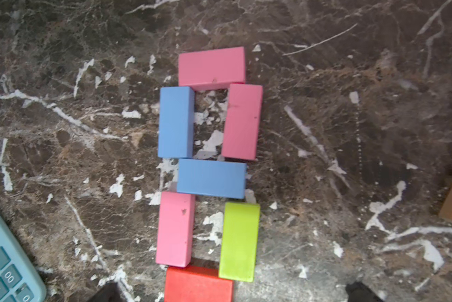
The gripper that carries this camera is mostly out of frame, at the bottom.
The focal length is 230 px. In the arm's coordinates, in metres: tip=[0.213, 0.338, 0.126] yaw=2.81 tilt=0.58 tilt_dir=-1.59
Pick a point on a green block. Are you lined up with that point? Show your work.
Green block: at (238, 239)
Where the gripper would land: (257, 240)
Gap right in the picture ≈ -0.016 m
Gap up in the picture ≈ 0.000 m
Picture right, in the arm's axes = (cos(yaw), sin(yaw)) = (cos(2.81), sin(2.81)) = (-0.946, 0.326)
Picture up, in the arm's axes = (-sin(yaw), cos(yaw)) = (-0.326, -0.946)
Move = gap right × picture right + gap up × picture up = -0.016 × (-0.946, 0.326) + 0.000 × (-0.326, -0.946) = (0.015, -0.005) m
Target = tip + move = (0.213, 0.338) + (0.015, -0.005) = (0.228, 0.333) m
Length of the move = √(0.015² + (-0.005)²) = 0.016 m
Lined up (within 0.02 m)? 0.016 < 0.02, so yes
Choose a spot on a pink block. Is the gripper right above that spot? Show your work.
Pink block: at (208, 70)
Where the gripper would land: (257, 240)
Gap right in the picture ≈ -0.043 m
Gap up in the picture ≈ 0.137 m
Picture right, in the arm's axes = (cos(yaw), sin(yaw)) = (cos(2.81), sin(2.81)) = (-0.946, 0.326)
Picture up, in the arm's axes = (-sin(yaw), cos(yaw)) = (-0.326, -0.946)
Move = gap right × picture right + gap up × picture up = -0.043 × (-0.946, 0.326) + 0.137 × (-0.326, -0.946) = (-0.004, -0.144) m
Target = tip + move = (0.213, 0.338) + (-0.004, -0.144) = (0.209, 0.194) m
Length of the move = √((-0.004)² + (-0.144)²) = 0.144 m
Lined up (within 0.02 m)? 0.144 ≥ 0.02, so no
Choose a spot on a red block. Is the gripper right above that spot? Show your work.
Red block: at (195, 288)
Where the gripper would land: (257, 240)
Gap right in the picture ≈ -0.054 m
Gap up in the picture ≈ -0.042 m
Picture right, in the arm's axes = (cos(yaw), sin(yaw)) = (cos(2.81), sin(2.81)) = (-0.946, 0.326)
Picture up, in the arm's axes = (-sin(yaw), cos(yaw)) = (-0.326, -0.946)
Move = gap right × picture right + gap up × picture up = -0.054 × (-0.946, 0.326) + (-0.042) × (-0.326, -0.946) = (0.065, 0.022) m
Target = tip + move = (0.213, 0.338) + (0.065, 0.022) = (0.278, 0.360) m
Length of the move = √(0.065² + 0.022²) = 0.069 m
Lined up (within 0.02 m)? 0.069 ≥ 0.02, so no
